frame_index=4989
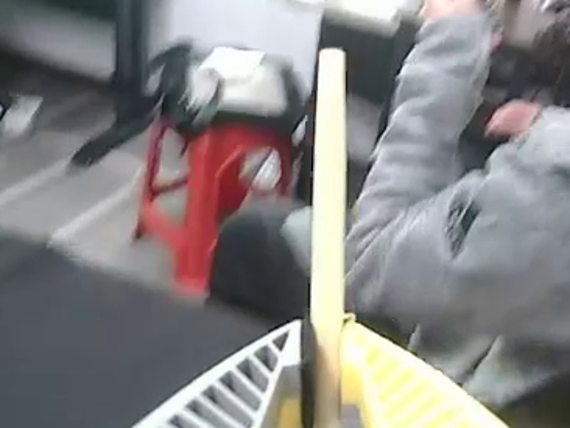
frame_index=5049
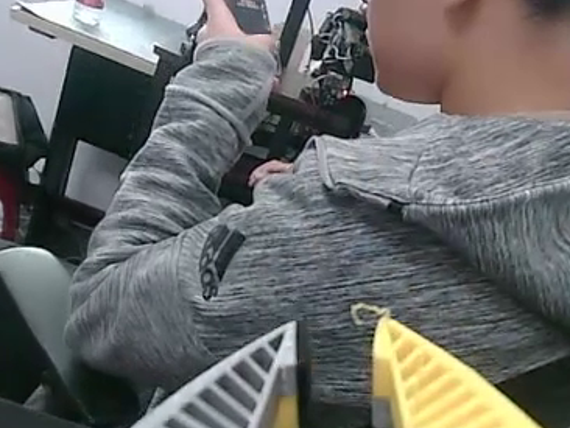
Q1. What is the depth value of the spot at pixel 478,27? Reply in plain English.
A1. The distance between the lens and the spot at pixel 478,27 is 0.50 metres.

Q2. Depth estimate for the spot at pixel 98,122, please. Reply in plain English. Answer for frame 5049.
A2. Measured from the camera, the spot at pixel 98,122 is 1.70 metres away.

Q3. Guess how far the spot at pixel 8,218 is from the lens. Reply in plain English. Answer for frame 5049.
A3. Along the camera's viewing axis, the spot at pixel 8,218 is 1.53 metres out.

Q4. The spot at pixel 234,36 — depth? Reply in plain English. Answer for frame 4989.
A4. The distance between the camera and the spot at pixel 234,36 comes out to 2.20 metres.

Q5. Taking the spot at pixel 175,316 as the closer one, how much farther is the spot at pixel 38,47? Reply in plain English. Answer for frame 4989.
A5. The depth of the spot at pixel 38,47 minus the depth of the spot at pixel 175,316 comes out to 1.86 metres.

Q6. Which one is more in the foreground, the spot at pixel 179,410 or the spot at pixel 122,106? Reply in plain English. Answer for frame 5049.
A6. Of the spot at pixel 179,410 and the spot at pixel 122,106, nearest the camera position is the spot at pixel 179,410.

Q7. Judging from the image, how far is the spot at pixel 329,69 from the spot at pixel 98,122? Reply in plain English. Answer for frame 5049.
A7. A string stretched from the spot at pixel 329,69 to the spot at pixel 98,122 would measure 0.78 metres.

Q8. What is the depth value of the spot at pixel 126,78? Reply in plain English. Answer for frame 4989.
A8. The scene depth at the spot at pixel 126,78 is 2.32 metres.

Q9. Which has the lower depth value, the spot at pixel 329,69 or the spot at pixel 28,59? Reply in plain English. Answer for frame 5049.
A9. Between the spot at pixel 329,69 and the spot at pixel 28,59, the one more in the foreground is the spot at pixel 329,69.

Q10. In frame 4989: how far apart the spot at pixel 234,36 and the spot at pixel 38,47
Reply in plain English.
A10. The distance separating the spot at pixel 234,36 and the spot at pixel 38,47 is roughly 0.74 metres.

